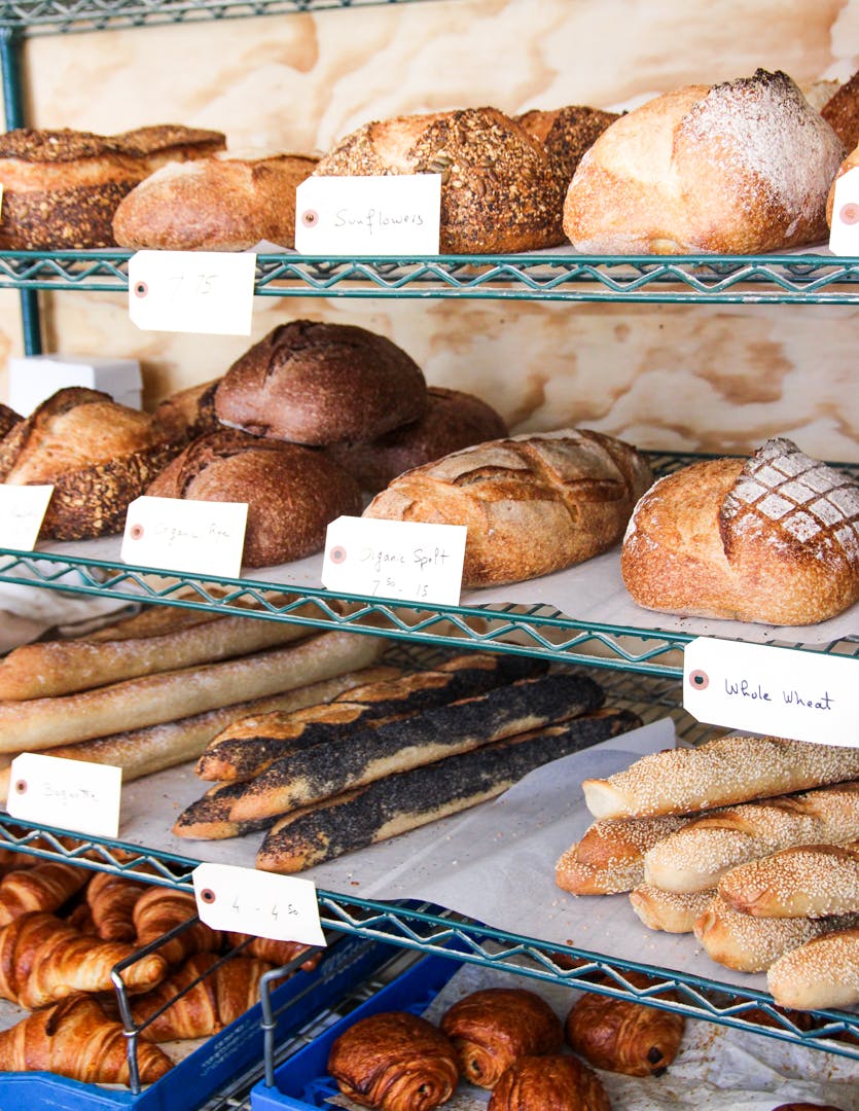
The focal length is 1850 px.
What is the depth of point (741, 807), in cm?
138.6
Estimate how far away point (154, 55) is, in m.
1.87
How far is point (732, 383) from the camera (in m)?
1.69
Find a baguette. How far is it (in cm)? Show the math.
Pixel: (427, 793)
Opposite edges: (257, 860), (634, 717)
Apparent size = √((634 − 257)² + (860 − 717)²) = 403 px
Physical size ≈ 32.8 cm
Distance from the camera = focal length × physical size ÷ apparent size = 1850 × 32.8 ÷ 403 = 150.6 cm
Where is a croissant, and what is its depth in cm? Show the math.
Pixel: (200, 997)
Opposite edges: (137, 1024), (273, 966)
Apparent size = √((273 − 137)² + (1024 − 966)²) = 148 px
Physical size ≈ 12.5 cm
Distance from the camera = focal length × physical size ÷ apparent size = 1850 × 12.5 ÷ 148 = 156.2 cm
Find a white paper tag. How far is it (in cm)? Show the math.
Pixel: (773, 690)
Opposite edges: (683, 672), (857, 708)
Apparent size = √((857 − 683)² + (708 − 672)²) = 178 px
Physical size ≈ 11.9 cm
Distance from the camera = focal length × physical size ÷ apparent size = 1850 × 11.9 ÷ 178 = 123.7 cm
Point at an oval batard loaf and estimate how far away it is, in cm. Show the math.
Pixel: (524, 500)
Opposite edges: (365, 515), (648, 485)
Apparent size = √((648 − 365)² + (515 − 485)²) = 285 px
Physical size ≈ 22.5 cm
Distance from the camera = focal length × physical size ÷ apparent size = 1850 × 22.5 ÷ 285 = 146.1 cm
